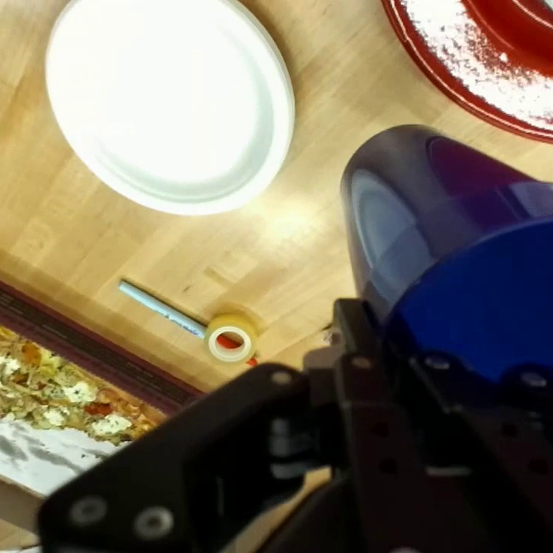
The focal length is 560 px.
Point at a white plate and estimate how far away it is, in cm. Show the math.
Location: (171, 87)
Endpoints: (52, 107), (293, 107)
Size in the image = 293 - 52 = 241 px
Real size ~ 15.1 cm
Depth = focal length * real size / size in the image = 560 * 15.1 / 241 = 35.1 cm
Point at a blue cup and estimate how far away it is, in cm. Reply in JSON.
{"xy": [513, 277], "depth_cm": 19.6}
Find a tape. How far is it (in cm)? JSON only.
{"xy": [226, 323], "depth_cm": 47.8}
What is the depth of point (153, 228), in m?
0.43
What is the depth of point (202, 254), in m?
0.44
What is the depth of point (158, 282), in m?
0.48
